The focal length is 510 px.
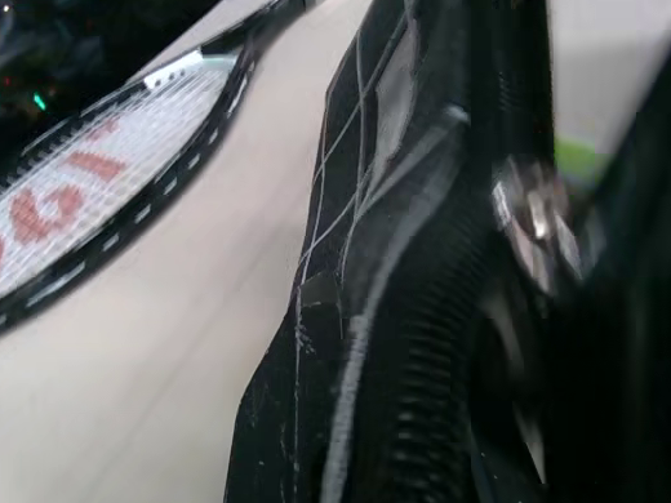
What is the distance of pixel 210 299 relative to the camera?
10.20 inches

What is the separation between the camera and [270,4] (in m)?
0.50

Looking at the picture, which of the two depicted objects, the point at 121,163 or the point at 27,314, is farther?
the point at 121,163

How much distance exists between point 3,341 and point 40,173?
0.20m

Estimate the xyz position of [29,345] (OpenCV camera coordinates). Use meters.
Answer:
(-0.182, 0.056, 0.291)

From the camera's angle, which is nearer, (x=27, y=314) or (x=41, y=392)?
(x=41, y=392)

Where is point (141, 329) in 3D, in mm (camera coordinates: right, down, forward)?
(-102, 41, 263)

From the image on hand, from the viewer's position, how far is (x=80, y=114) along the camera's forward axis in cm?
49.5

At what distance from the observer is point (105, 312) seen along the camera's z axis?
28.6 cm

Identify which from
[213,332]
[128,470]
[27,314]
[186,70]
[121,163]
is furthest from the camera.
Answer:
[186,70]

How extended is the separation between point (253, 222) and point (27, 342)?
15.5cm

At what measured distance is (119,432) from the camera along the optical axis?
0.712 feet

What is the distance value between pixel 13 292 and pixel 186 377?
15.1 centimetres

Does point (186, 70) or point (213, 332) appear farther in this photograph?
point (186, 70)

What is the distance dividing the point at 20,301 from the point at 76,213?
0.280 feet

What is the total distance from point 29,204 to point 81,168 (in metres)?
0.05

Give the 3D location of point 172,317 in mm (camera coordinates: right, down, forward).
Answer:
(-84, 35, 259)

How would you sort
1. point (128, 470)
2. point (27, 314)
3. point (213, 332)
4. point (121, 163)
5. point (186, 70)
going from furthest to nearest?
point (186, 70) → point (121, 163) → point (27, 314) → point (213, 332) → point (128, 470)

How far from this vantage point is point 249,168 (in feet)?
1.11

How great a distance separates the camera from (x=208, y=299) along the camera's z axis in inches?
10.23

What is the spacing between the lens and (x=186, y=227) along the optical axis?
318 millimetres

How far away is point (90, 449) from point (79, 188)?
0.792 feet

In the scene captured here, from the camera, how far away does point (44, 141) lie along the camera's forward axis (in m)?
0.47
